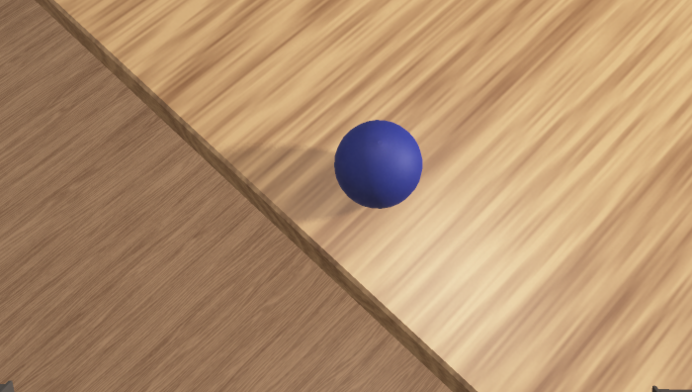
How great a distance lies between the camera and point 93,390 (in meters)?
1.166

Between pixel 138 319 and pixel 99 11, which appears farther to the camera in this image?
pixel 138 319

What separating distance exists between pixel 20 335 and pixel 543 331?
3.697 feet

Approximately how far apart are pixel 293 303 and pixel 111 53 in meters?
0.887

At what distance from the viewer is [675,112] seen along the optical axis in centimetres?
36.7

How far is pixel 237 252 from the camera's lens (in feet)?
4.170

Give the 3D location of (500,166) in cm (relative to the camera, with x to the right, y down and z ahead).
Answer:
(8.2, -1.6, 35.4)

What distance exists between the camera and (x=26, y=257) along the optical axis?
1.269 metres

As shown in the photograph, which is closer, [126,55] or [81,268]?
[126,55]

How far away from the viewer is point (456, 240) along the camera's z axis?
336 mm

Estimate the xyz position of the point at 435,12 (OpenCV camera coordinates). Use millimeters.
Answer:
(53, -108, 397)

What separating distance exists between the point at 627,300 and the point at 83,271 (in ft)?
3.690

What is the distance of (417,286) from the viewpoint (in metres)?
0.326

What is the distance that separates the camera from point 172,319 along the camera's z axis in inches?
47.91

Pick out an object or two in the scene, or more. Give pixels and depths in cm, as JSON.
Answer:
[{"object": "ball", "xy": [378, 165], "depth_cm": 30.8}]

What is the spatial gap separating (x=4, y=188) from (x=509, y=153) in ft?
4.023

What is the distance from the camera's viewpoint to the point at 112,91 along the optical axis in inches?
56.09
